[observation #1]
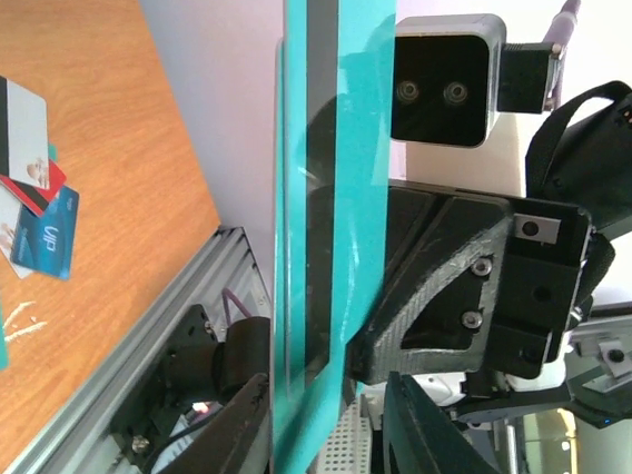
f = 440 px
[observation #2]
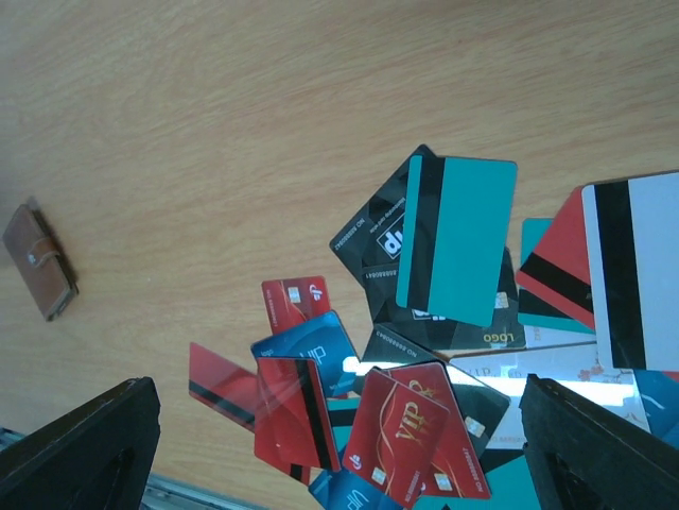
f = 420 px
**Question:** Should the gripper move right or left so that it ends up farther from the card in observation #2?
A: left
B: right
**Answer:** A: left

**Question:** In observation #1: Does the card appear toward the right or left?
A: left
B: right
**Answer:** A: left

